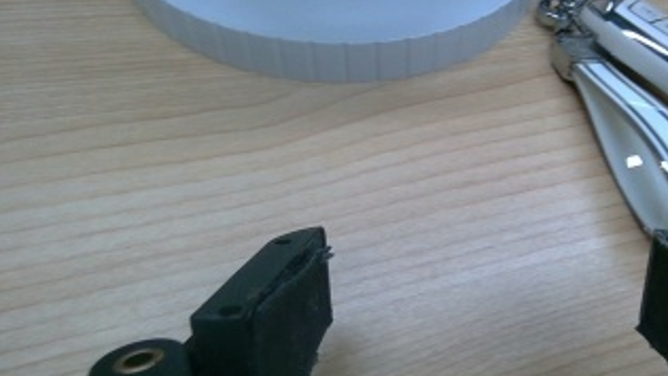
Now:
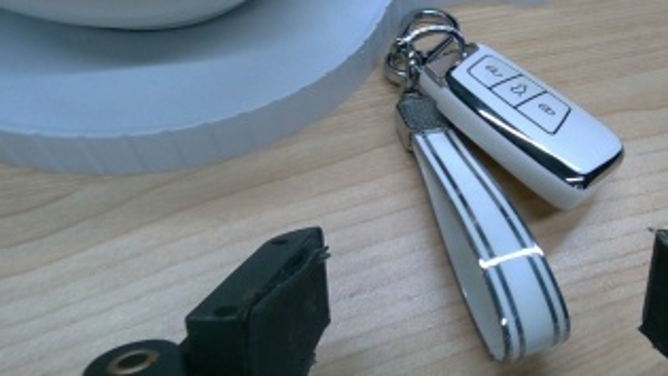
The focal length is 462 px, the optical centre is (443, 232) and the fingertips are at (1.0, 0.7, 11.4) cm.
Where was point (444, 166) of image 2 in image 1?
[609, 86]
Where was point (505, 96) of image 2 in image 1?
[665, 30]
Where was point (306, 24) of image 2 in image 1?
out of view
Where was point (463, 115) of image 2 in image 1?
[626, 44]
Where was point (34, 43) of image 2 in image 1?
out of view
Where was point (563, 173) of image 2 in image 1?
out of view
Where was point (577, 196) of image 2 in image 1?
out of view
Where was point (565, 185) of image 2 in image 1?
out of view
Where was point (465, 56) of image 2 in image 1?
[620, 0]
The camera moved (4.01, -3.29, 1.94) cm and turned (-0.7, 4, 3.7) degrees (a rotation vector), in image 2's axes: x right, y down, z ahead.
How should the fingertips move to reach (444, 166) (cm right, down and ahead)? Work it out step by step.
In image 1: (609, 86)
Lens distortion: small
Without the rotation = (609, 86) rotated by (0.7, -4, -3.7) degrees = (564, 74)
Parallax in x = 564 - 444 = 120 px
Pixels from centre = 564 - 443 = 121 px
Depth = (focal length × move right - pixels from centre × move ahead) / parallax = (462 × 4.01 - 121 × 1.94) / 120 = (1852.62 - 234.74) / 120 = 1617.88 / 120 = 13.5 cm
Right of the camera = (x - centre x) × depth / focal length = (444 - 443) × 13.5 / 462 = 0.0 cm
Down from the camera = (y - centre y) × depth / focal length = (166 - 232) × 13.5 / 462 = -1.9 cm
From the fingertips = (right, down, depth) - fingertips = (0.0, -1.9, 13.5) - (1.0, 0.7, 11.4) = (-1.0, -2.6, 2.1) cm
Would the fingertips close on that exact spot? no
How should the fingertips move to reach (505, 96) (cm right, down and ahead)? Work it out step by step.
In image 1: (665, 30)
Lens distortion: small
Without the rotation = (665, 30) rotated by (0.7, -4, -3.7) degrees = (614, 17)
Parallax in x = 614 - 505 = 109 px
Pixels from centre = 614 - 443 = 171 px
Depth = (focal length × move right - pixels from centre × move ahead) / parallax = (462 × 4.01 - 171 × 1.94) / 109 = (1852.62 - 331.74) / 109 = 1520.88 / 109 = 14.0 cm
Right of the camera = (x - centre x) × depth / focal length = (505 - 443) × 14.0 / 462 = 1.9 cm
Down from the camera = (y - centre y) × depth / focal length = (96 - 232) × 14.0 / 462 = -4.1 cm
From the fingertips = (right, down, depth) - fingertips = (1.9, -4.1, 14.0) - (1.0, 0.7, 11.4) = (0.9, -4.8, 2.6) cm
Would the fingertips close on that exact spot? no
